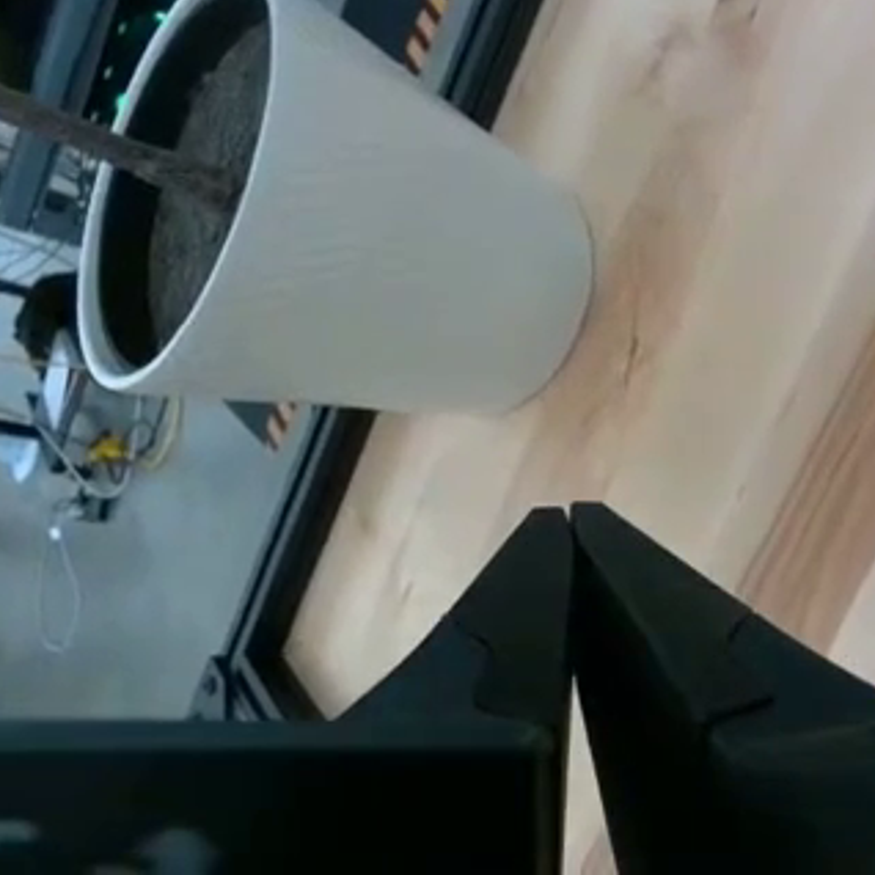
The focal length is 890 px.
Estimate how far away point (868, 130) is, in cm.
24.7
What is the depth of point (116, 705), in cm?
244.9
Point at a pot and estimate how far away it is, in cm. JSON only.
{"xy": [400, 279], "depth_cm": 25.3}
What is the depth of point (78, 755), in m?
0.035
